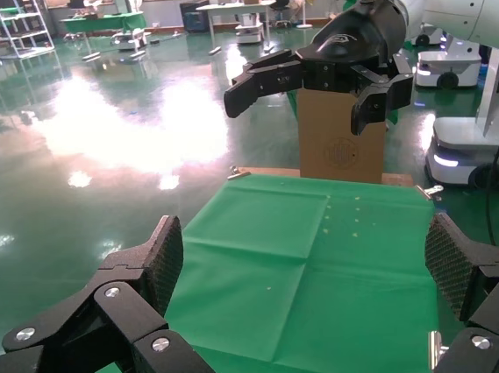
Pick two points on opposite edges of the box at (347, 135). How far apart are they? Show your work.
Actual size ≈ 36.4 cm
Opposite edges: (298, 133), (384, 138)
Size in the image = √((384 − 298)² + (138 − 133)²) = 86 px
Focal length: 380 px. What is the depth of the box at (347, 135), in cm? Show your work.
Depth = focal length × actual size / size in the image = 380 × 36.4 / 86 = 160.8 cm
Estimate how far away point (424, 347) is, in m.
0.630
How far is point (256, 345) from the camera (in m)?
0.647
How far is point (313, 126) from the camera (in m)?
1.610
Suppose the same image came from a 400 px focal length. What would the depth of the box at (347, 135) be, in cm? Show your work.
Depth = focal length × actual size / size in the image = 400 × 36.4 / 86 = 169.3 cm
